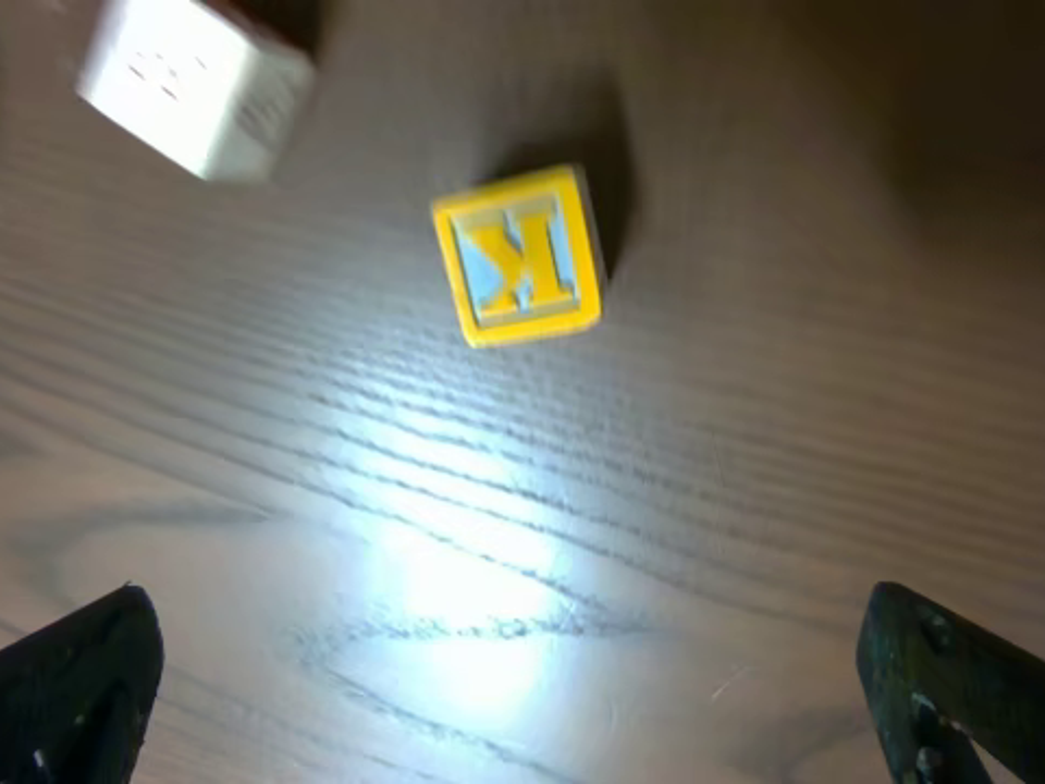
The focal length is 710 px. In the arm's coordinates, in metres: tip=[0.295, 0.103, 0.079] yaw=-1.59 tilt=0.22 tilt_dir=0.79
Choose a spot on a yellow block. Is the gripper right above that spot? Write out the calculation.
Yellow block: pixel (514, 231)
Spot straight below the gripper: (557, 426)
Error right in the picture ≈ -0.007 m
Error up in the picture ≈ 0.051 m
Picture right, in the arm's axes = (cos(yaw), sin(yaw)) = (cos(-1.59), sin(-1.59)) = (-0.019, -1.000)
Picture up, in the arm's axes = (-sin(yaw), cos(yaw)) = (1.000, -0.019)
Move = error right × picture right + error up × picture up = -0.007 × (-0.019, -1.000) + 0.051 × (1.000, -0.019) = (0.051, 0.006) m
Goal = tip + move = (0.295, 0.103) + (0.051, 0.006) = (0.346, 0.109) m
Distance to move = √(0.051² + 0.006²) = 0.051 m
Lined up (within 0.02 m)? 0.051 ≥ 0.02, so no
